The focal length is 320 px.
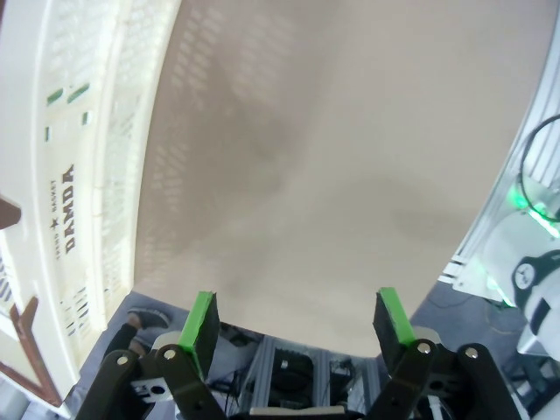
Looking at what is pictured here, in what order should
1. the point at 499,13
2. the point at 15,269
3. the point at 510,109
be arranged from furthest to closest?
1. the point at 510,109
2. the point at 499,13
3. the point at 15,269

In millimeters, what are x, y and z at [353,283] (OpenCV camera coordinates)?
(88, 79, 359)

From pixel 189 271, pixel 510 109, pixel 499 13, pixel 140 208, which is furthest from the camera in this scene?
pixel 189 271

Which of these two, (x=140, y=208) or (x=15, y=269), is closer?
(x=15, y=269)

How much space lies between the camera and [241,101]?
0.276m

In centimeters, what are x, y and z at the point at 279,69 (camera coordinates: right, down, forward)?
(0.1, -13.0, 26.0)

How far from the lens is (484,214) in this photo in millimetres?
435

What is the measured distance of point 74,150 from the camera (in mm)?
186

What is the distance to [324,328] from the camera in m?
0.398

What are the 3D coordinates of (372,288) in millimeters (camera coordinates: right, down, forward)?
(111, 86, 360)

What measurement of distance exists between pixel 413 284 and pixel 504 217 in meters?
0.238

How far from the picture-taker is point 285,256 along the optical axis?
35.0cm

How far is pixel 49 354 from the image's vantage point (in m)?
0.196

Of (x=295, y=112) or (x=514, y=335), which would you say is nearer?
(x=295, y=112)

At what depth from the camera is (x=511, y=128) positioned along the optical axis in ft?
0.838

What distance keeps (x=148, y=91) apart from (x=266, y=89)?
0.361 ft

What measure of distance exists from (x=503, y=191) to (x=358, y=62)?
1.121 ft

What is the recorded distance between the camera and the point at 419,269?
34.3cm

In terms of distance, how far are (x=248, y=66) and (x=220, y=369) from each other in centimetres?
195.4

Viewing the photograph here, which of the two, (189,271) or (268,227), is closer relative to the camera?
(268,227)

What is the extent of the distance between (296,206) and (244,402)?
171.2 cm

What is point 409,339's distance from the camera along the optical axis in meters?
0.097

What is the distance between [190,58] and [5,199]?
20.4 centimetres
